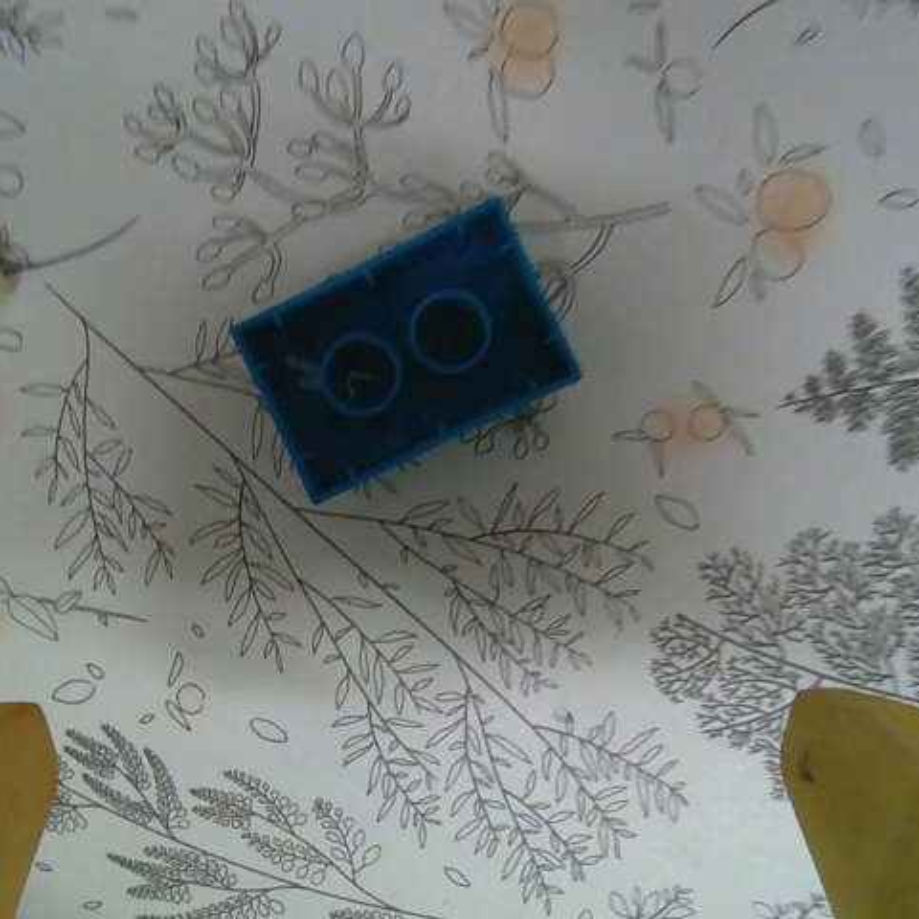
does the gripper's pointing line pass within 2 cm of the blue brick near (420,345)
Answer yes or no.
no

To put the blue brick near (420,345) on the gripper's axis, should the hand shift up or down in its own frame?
up

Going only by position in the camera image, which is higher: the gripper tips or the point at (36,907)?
the gripper tips

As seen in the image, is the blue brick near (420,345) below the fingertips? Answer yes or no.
no

